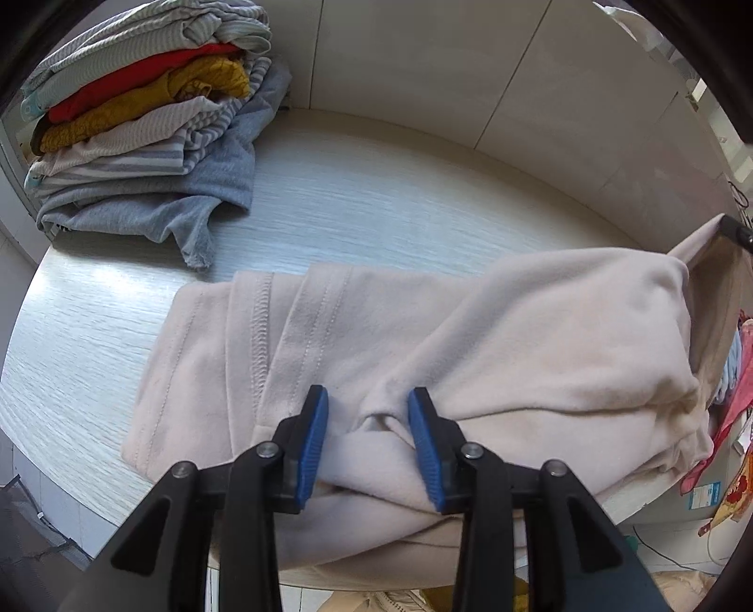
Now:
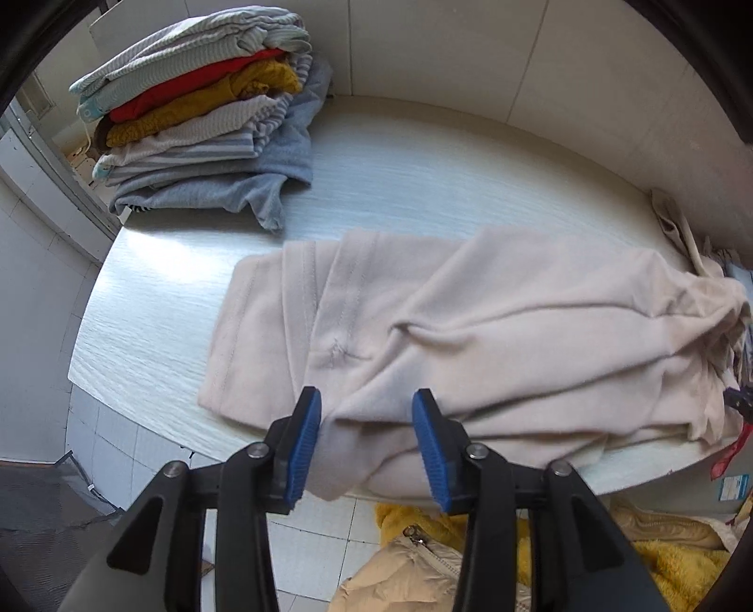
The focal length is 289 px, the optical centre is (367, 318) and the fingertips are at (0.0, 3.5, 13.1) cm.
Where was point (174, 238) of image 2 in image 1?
[94, 269]
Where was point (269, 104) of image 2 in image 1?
[209, 109]
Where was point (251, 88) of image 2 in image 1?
[191, 88]
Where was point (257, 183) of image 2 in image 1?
[184, 207]
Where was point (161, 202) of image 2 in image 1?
[83, 223]
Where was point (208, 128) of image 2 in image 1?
[136, 135]
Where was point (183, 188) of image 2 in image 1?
[105, 208]
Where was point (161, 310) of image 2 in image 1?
[77, 358]
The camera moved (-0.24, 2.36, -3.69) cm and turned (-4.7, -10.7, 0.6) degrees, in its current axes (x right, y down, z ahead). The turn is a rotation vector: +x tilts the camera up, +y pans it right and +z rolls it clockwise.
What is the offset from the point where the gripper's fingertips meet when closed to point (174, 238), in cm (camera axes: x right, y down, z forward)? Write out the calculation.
Same point in image 1: (94, 269)
Lens distortion: too large to triangulate
Estimated depth ≈ 20.5 cm
Right of the camera ≈ -16.9 cm
Down from the camera ≈ -7.0 cm
From the fingertips = (right, down, depth) − fingertips = (-16.9, -7.0, 20.5) − (0.0, 3.5, 13.1) = (-16.9, -10.5, 7.4) cm
Between the fingers? no
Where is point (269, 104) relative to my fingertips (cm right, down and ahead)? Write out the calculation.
Same point in image 1: (209, 109)
Lens distortion: too large to triangulate
Estimated depth ≈ 16.9 cm
Right of the camera ≈ -7.6 cm
Down from the camera ≈ -16.6 cm
From the fingertips = (right, down, depth) − fingertips = (-7.6, -16.6, 16.9) − (0.0, 3.5, 13.1) = (-7.6, -20.1, 3.8) cm
Between the fingers? no
